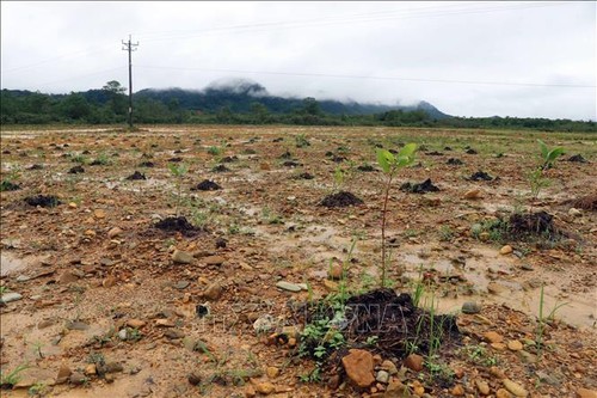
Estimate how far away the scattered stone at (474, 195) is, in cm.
699.2
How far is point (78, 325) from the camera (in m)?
3.14
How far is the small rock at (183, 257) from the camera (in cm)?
411.7
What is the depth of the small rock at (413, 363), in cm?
246.1
